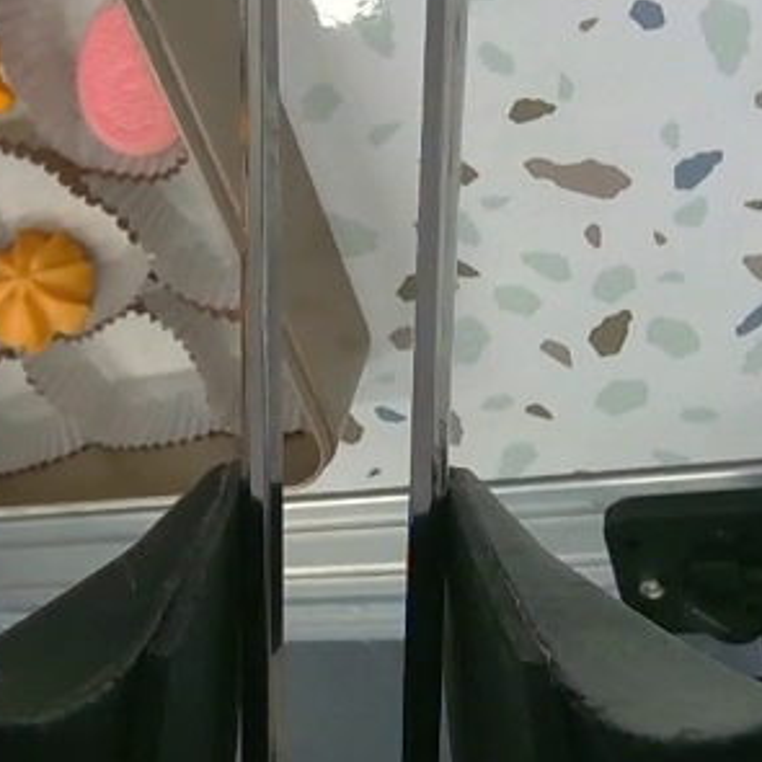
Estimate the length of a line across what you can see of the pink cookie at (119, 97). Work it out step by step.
Actual span ~ 4.1 cm
Edges: (89, 27), (145, 155)
Span in the image = sqrt((145 - 89)**2 + (155 - 27)**2) = 140 px
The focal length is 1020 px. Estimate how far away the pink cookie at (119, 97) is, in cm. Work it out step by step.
Distance = focal length * actual span / span in the image = 1020 * 4.1 / 140 = 29.9 cm
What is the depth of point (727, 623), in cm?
39.8
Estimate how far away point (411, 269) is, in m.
0.343
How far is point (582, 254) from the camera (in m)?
0.325
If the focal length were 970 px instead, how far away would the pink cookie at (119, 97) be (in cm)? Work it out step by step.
Distance = focal length * actual span / span in the image = 970 * 4.1 / 140 = 28.4 cm
